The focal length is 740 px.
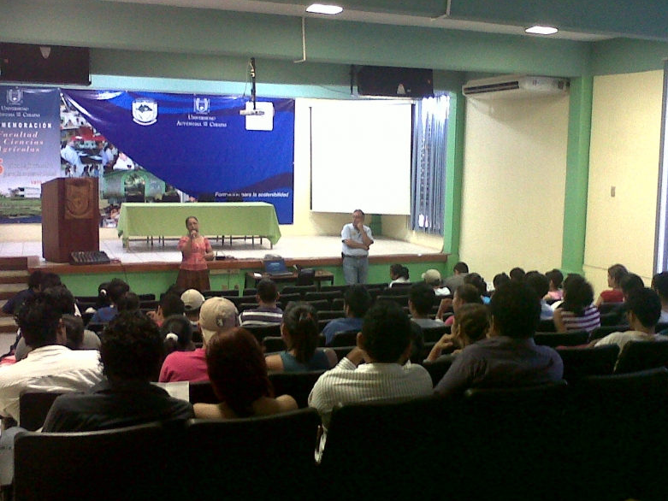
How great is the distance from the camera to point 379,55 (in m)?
7.75

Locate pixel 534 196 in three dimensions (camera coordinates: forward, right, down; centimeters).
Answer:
(936, 258, -70)

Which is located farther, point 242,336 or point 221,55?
point 221,55

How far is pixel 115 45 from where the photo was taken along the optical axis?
691cm

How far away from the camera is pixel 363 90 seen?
29.7 feet

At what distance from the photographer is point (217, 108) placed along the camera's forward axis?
12.6 metres

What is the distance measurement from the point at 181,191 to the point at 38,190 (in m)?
2.25

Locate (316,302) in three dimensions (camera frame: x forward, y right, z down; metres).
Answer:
(5.86, -0.14, 0.41)

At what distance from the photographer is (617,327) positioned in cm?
398

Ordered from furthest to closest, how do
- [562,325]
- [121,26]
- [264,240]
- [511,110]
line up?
[264,240]
[511,110]
[121,26]
[562,325]

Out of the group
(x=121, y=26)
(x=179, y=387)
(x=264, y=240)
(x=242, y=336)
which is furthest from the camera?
(x=264, y=240)

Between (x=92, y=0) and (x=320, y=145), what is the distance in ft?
21.5

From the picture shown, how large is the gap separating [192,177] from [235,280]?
375 cm

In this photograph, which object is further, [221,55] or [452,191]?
[452,191]

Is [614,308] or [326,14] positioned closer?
[614,308]

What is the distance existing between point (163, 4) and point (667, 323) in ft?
17.1

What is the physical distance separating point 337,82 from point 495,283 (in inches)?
198

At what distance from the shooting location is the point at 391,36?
7767 mm

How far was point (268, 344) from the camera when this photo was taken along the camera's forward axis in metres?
3.81

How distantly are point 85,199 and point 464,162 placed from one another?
525 centimetres

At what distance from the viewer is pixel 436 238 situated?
1172 centimetres

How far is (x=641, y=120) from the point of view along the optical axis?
7753 mm

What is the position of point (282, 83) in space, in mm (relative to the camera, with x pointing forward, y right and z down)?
(9256, -646, -2107)
